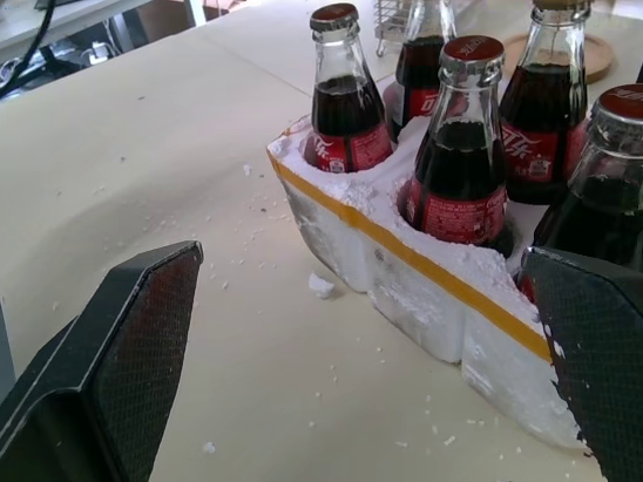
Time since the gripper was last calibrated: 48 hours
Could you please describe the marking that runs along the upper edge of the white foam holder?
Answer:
A yellow-orange strip runs along its upper edge.
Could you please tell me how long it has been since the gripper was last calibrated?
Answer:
48 hours
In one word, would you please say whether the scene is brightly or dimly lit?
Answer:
Brightly
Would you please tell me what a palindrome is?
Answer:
A palindrome is a word or phrase that reads the same forwards and backwards.
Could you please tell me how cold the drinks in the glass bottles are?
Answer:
I'm sorry, but I can't tell the temperature of the drinks from a photo.
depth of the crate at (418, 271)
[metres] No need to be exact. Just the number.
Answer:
0.24
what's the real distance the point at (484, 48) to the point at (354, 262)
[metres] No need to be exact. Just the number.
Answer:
0.15
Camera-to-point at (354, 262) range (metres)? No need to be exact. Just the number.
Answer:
0.31
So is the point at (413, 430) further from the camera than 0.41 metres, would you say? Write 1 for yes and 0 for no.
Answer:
0
